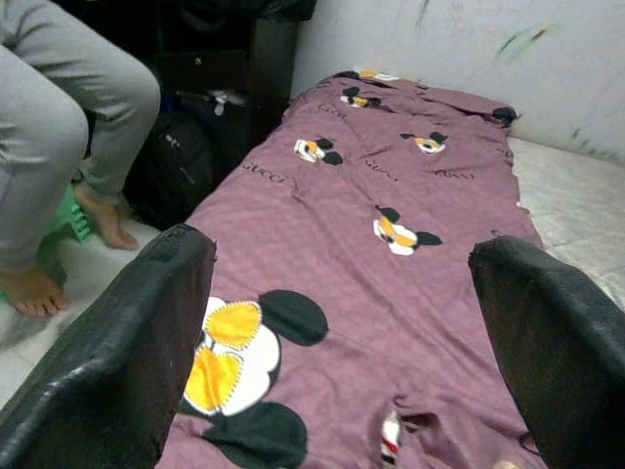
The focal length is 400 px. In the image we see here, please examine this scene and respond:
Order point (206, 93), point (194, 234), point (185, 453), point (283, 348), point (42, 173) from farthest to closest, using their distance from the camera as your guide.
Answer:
point (206, 93), point (42, 173), point (283, 348), point (185, 453), point (194, 234)

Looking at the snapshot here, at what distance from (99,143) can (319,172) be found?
0.524 meters

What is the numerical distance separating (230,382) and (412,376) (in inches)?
8.12

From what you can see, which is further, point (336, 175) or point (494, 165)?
point (494, 165)

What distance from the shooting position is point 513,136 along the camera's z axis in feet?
4.434

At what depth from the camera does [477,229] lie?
76.8 centimetres

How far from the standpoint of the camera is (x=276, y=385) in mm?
438

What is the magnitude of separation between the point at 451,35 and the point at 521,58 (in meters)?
0.224

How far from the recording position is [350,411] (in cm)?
42.2

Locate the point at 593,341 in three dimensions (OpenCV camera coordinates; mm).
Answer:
(43, 17, 61)

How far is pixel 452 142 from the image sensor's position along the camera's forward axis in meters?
1.091

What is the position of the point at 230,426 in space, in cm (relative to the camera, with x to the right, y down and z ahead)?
(-7.8, 19.1, 39.1)

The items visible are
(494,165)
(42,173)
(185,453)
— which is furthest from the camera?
(494,165)

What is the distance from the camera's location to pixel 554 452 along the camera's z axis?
73mm

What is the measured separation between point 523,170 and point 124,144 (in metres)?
1.050

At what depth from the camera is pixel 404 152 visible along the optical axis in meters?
0.999

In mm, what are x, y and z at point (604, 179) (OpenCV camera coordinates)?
(855, -147, 1171)

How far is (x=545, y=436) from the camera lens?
0.075 meters

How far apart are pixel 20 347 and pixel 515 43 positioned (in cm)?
153.8

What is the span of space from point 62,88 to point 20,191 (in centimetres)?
27.0

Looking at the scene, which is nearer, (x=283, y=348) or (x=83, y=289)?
(x=283, y=348)

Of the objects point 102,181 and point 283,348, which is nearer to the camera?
point 283,348

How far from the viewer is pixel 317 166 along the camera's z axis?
88.7cm
